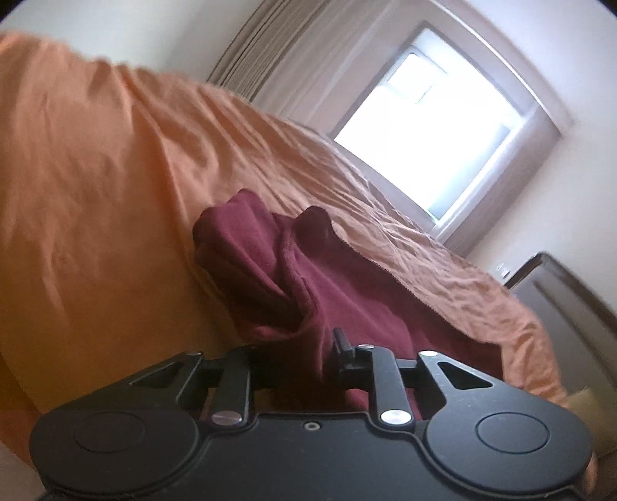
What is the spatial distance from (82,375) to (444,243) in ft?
10.010

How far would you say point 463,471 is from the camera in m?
0.038

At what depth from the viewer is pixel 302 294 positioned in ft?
0.455

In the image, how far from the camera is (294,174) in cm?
54.0

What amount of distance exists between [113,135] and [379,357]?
0.287m

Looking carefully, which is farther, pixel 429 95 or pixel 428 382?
pixel 429 95

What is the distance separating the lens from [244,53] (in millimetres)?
2158

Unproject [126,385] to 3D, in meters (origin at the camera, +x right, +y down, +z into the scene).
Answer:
(-0.055, 0.036, 0.067)

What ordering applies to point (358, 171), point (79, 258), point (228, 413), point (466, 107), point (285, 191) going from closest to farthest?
point (228, 413), point (79, 258), point (285, 191), point (358, 171), point (466, 107)

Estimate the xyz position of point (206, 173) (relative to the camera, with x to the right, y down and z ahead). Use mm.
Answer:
(-118, -103, 297)

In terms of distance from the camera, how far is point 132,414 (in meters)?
0.054

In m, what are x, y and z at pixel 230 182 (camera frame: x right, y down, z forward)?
(-0.094, -0.096, 0.317)

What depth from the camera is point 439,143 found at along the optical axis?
302.7 cm

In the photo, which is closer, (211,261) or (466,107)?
(211,261)

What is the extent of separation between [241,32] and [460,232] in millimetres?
2997

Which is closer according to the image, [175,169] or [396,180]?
[175,169]

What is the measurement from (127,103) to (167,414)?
0.380 metres

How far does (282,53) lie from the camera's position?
2165 mm

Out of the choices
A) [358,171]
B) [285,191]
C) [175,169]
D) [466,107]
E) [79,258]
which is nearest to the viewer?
[79,258]

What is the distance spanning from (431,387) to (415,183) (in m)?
3.562

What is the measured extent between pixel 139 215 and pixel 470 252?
3171mm

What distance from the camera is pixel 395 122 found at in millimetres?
3006

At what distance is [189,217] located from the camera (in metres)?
0.200
